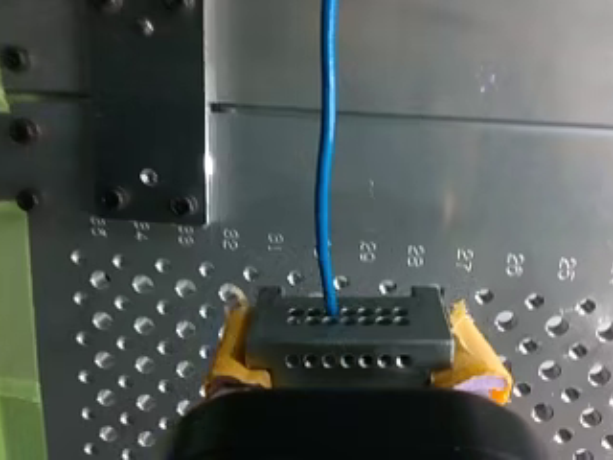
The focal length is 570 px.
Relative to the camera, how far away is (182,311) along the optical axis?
0.863ft

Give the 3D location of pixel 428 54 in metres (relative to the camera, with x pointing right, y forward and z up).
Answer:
(0.046, 0.218, 0.066)

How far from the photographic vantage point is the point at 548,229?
22.4 cm

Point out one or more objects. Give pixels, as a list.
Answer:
- blue cable (326, 144)

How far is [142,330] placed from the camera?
271 mm

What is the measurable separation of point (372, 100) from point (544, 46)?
6.6 cm

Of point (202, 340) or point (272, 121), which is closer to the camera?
point (272, 121)

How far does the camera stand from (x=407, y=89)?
223mm

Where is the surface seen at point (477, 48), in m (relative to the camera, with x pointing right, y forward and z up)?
(0.064, 0.214, 0.067)

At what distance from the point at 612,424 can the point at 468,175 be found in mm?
124

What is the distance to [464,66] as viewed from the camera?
0.711 feet

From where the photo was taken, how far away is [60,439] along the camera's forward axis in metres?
0.293

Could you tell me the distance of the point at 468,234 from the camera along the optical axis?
23.1 centimetres

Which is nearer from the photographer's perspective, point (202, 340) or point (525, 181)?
point (525, 181)

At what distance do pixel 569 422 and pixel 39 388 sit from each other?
24.8 centimetres

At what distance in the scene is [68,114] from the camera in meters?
0.251

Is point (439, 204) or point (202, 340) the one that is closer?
point (439, 204)
